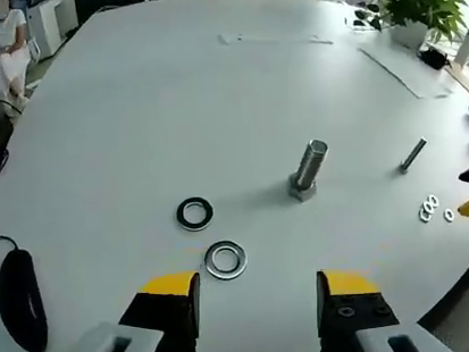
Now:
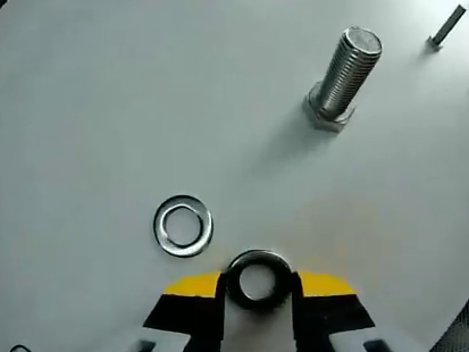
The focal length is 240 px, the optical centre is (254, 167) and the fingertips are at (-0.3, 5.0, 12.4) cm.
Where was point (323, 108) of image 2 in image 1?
[296, 183]
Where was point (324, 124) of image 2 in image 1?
[295, 193]
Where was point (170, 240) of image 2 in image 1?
[186, 220]
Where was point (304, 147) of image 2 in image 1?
[279, 202]
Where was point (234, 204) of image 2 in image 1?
[228, 215]
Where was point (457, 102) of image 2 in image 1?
[406, 210]
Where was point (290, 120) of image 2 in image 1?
[275, 186]
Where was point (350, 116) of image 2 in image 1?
[313, 194]
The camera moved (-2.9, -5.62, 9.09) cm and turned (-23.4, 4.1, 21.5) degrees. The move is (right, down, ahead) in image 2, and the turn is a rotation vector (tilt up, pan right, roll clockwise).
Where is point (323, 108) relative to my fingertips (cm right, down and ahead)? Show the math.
Match in image 1: (296, 183)
Lens distortion: small
Without the rotation = (296, 183) rotated by (23.4, -4.1, -21.5) degrees = (265, 70)
Parallax in x = 265 - 323 = -58 px
Pixels from centre = 265 - 254 = 11 px
Depth = (focal length · move right - pixels from centre · move ahead) / parallax = (240 · (-2.9) - 11 · 9.09) / (-58) = (-696 - 99.99) / (-58) = -795.99 / (-58) = 13.7 cm
Right of the camera ≈ 4.1 cm
Down from the camera ≈ -3.6 cm
Offset = (right, down, depth) - fingertips = (4.1, -3.6, 13.7) - (-0.3, 5.0, 12.4) = (4.4, -8.6, 1.3) cm
Between the fingers? no
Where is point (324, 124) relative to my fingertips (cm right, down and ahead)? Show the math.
Match in image 1: (295, 193)
Lens distortion: small
Without the rotation = (295, 193) rotated by (23.4, -4.1, -21.5) degrees = (267, 80)
Parallax in x = 267 - 324 = -57 px
Pixels from centre = 267 - 254 = 13 px
Depth = (focal length · move right - pixels from centre · move ahead) / parallax = (240 · (-2.9) - 13 · 9.09) / (-57) = (-696 - 118.17) / (-57) = -814.17 / (-57) = 14.3 cm
Right of the camera ≈ 4.3 cm
Down from the camera ≈ -2.7 cm
Offset = (right, down, depth) - fingertips = (4.3, -2.7, 14.3) - (-0.3, 5.0, 12.4) = (4.6, -7.7, 1.9) cm
Between the fingers? no
